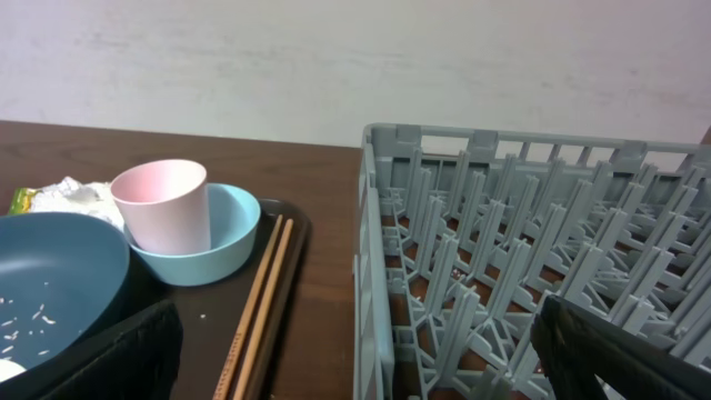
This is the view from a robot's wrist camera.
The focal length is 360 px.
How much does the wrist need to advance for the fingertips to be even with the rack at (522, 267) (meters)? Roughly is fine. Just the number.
0.15
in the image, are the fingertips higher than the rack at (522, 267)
No.
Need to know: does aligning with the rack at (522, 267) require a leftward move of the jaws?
No.
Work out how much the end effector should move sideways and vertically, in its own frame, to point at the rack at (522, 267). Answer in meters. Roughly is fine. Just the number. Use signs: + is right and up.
(0.13, -0.09)
